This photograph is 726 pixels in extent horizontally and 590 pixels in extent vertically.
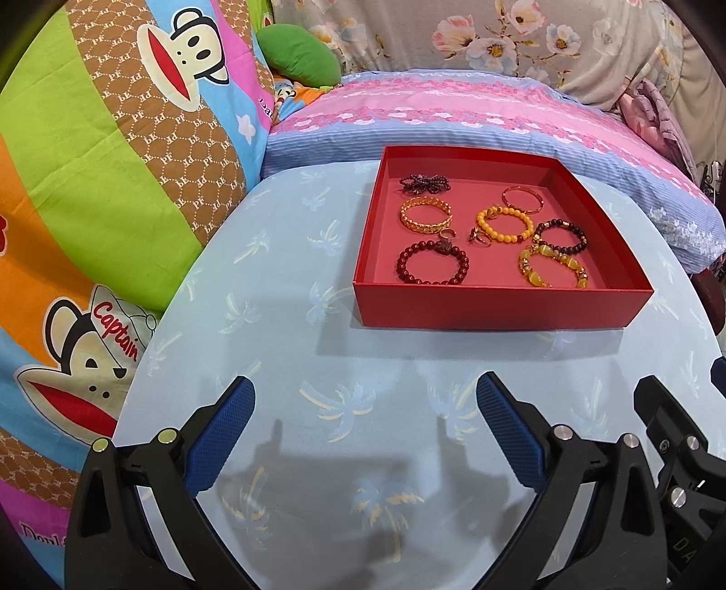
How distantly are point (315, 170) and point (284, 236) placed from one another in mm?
171

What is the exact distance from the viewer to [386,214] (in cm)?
29.8

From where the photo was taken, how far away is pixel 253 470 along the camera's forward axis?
148mm

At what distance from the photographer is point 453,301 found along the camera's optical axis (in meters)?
0.170

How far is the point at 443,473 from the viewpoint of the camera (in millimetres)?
136

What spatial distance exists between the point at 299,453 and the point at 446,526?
0.103 meters

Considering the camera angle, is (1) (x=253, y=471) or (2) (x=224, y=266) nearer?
(1) (x=253, y=471)

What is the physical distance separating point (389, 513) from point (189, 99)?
19.56 inches

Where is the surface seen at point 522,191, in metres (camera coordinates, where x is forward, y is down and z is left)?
(0.308, -0.137, -0.210)

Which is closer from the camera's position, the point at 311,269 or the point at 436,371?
the point at 436,371

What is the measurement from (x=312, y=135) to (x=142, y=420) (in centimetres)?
48.8

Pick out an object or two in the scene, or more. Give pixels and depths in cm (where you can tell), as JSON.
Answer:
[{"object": "round table", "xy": [280, 318], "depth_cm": 22.7}, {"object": "thin bangle", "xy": [523, 199]}, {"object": "red box", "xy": [495, 304], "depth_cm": 16.7}]

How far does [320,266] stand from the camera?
26.1 cm

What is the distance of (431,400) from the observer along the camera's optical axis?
168 millimetres

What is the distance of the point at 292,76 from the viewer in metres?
0.655

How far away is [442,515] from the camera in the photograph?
11.9cm

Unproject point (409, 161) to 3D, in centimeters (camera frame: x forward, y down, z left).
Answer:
(32.9, -17.3, -6.1)

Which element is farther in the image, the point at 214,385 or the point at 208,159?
the point at 208,159
